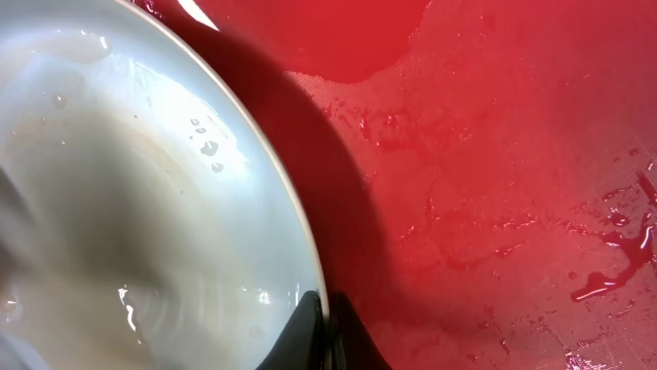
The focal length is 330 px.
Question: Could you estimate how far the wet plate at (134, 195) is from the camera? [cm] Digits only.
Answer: 11

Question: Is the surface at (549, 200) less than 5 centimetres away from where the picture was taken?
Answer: nope

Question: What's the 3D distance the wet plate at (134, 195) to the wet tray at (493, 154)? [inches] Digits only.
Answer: 4

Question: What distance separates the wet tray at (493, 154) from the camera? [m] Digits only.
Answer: 0.08

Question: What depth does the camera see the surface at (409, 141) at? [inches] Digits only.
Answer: 3

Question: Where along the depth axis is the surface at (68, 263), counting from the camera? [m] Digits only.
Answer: 0.12

